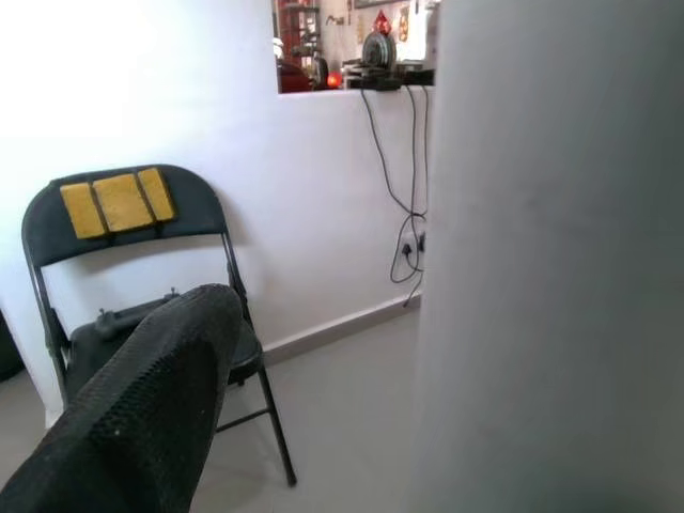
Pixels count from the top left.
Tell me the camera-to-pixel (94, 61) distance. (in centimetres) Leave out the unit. 88.1
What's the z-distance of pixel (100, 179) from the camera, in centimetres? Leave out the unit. 92.9
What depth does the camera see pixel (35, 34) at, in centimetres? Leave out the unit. 83.2
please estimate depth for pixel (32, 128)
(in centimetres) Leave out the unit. 87.3
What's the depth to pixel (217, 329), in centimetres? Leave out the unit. 8.4
